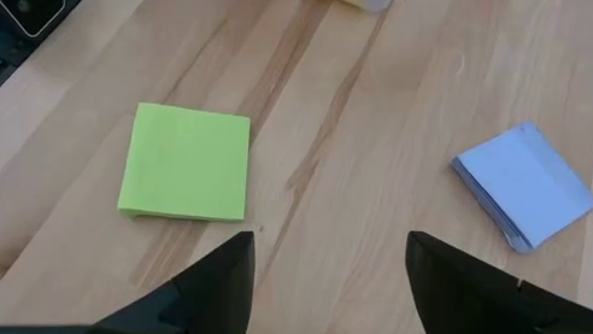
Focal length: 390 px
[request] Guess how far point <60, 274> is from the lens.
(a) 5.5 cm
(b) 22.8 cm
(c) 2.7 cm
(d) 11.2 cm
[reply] b
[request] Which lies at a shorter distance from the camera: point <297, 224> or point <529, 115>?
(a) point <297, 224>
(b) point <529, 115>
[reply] a
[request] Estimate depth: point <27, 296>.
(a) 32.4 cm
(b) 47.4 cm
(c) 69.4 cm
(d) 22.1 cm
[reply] d
